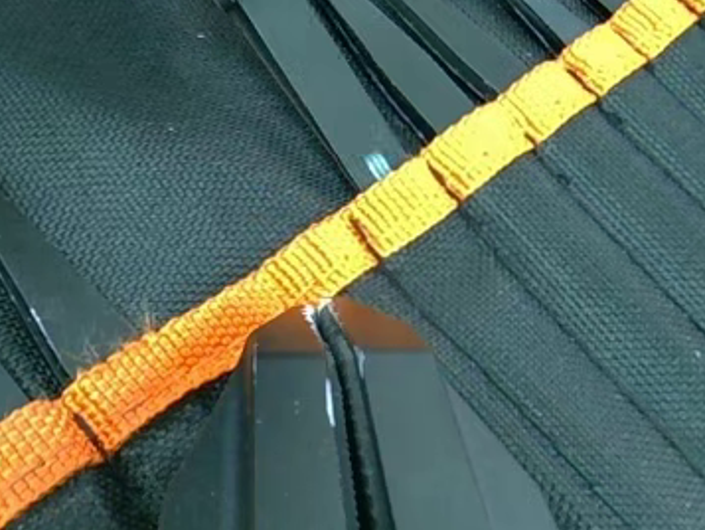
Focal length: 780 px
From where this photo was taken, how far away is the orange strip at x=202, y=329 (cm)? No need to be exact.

That's 10 cm.

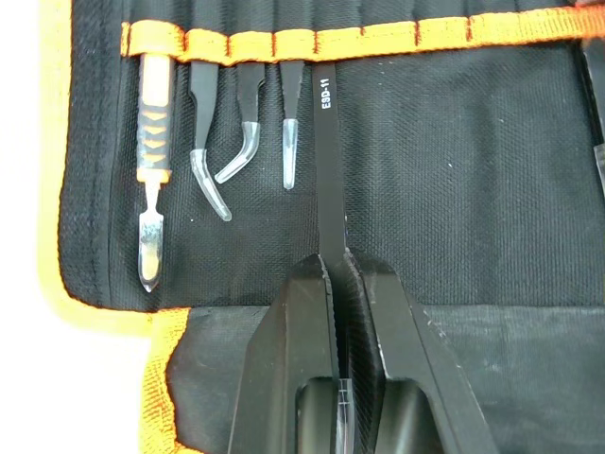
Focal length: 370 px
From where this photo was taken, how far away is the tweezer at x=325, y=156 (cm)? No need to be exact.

That's 10 cm.

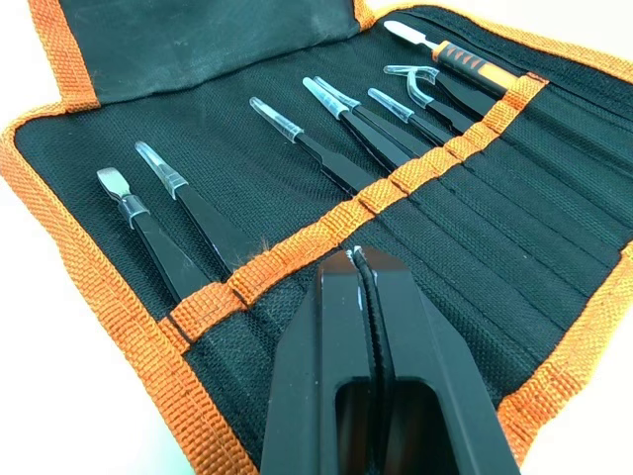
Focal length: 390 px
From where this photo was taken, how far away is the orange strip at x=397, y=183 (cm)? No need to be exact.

That's 14 cm.

